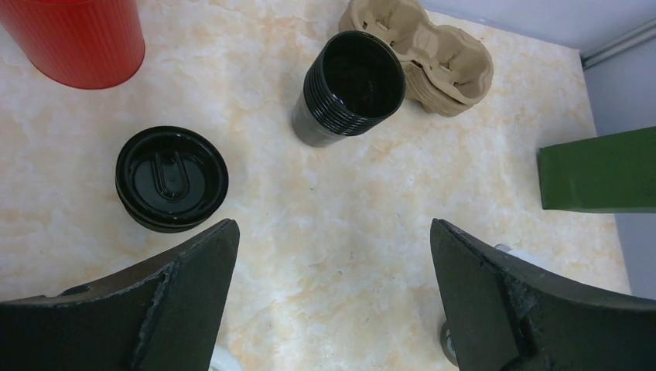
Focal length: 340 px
In this image, the depth of the lids at x=172, y=180 is roughly 31 cm.
The z-distance from the camera to the point at x=43, y=214 is 31 cm.
From where the picture was taken, the point at x=212, y=202 is about 30 cm away.
